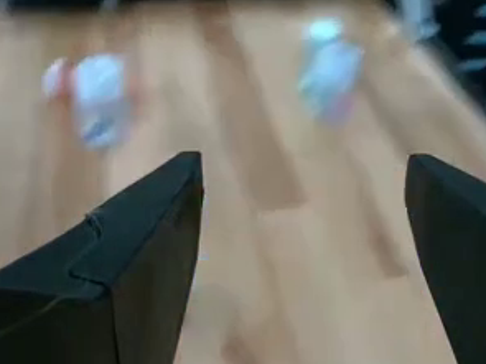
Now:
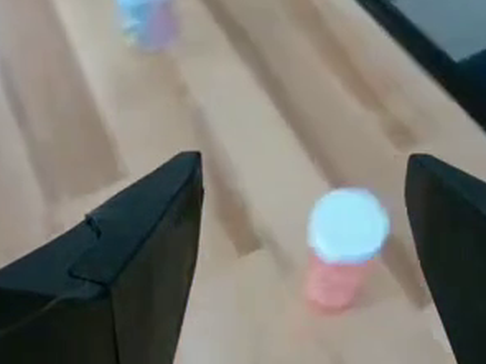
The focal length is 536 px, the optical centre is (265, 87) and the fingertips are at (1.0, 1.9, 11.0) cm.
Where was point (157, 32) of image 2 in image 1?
[333, 111]
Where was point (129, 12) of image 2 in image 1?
[317, 91]
